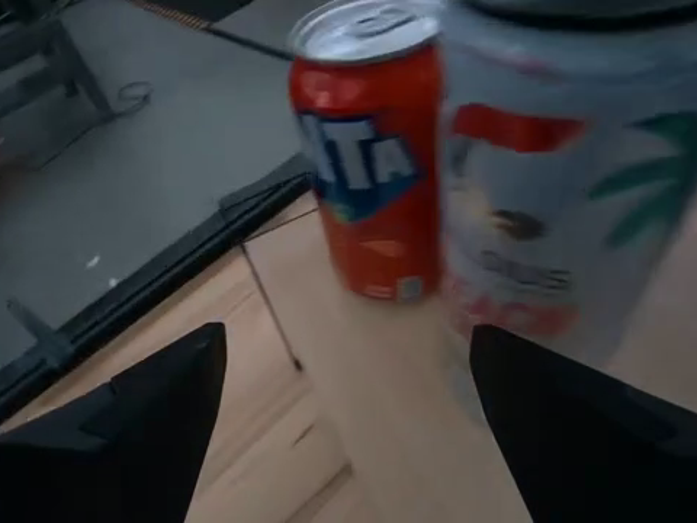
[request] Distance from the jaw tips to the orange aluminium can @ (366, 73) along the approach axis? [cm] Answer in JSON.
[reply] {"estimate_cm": 6.1}
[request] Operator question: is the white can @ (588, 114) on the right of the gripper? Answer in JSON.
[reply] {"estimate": true}
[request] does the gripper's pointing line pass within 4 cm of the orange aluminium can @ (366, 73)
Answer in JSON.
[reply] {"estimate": false}
